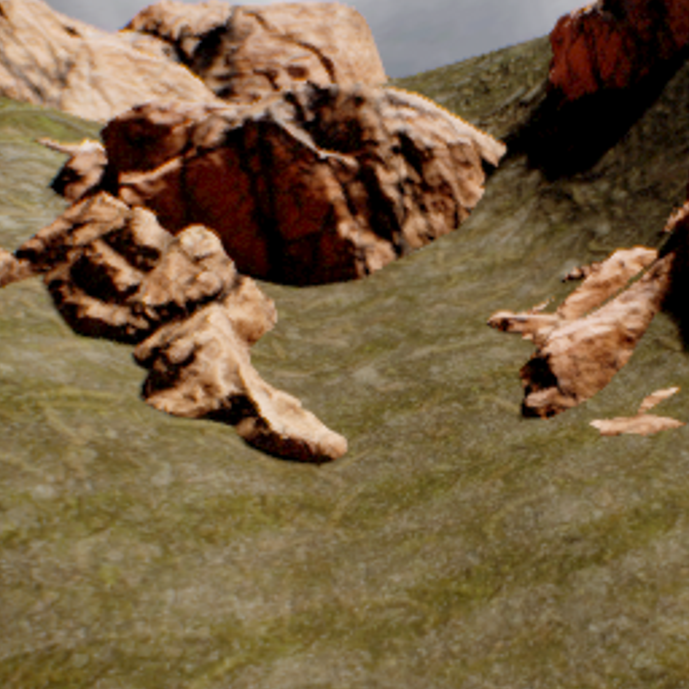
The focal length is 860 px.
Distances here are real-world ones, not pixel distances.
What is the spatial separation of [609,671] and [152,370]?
12489 millimetres

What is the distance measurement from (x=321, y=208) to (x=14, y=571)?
15.2 m

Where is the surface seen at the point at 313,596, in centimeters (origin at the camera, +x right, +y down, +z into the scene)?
(-43, 413, 1408)

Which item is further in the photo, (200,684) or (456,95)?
(456,95)

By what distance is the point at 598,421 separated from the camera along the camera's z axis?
53.1ft

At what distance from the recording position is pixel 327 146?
1130 inches

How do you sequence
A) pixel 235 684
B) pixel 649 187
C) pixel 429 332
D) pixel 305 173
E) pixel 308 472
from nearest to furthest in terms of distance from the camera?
pixel 235 684 → pixel 308 472 → pixel 429 332 → pixel 649 187 → pixel 305 173

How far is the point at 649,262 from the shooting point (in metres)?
20.5

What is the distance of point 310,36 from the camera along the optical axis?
6199 centimetres

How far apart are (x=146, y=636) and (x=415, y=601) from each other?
4.13 m

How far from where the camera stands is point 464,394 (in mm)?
18743

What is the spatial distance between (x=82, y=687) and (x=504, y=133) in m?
26.1

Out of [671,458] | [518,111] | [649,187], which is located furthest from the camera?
[518,111]

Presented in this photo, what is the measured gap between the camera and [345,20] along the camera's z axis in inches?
2501

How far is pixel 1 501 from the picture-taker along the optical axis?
16.4 m

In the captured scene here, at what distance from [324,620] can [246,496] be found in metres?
3.66

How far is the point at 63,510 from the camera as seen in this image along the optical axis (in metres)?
16.2

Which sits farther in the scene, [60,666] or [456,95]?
[456,95]

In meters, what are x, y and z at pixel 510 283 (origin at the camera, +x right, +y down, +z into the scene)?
(4.64, -1.63, 23.48)

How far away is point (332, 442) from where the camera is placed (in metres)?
17.9

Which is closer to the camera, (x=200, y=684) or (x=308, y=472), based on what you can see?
(x=200, y=684)

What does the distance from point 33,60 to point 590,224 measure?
40.2 metres

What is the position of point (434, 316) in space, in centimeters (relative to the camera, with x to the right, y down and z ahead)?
(250, -69, 2278)
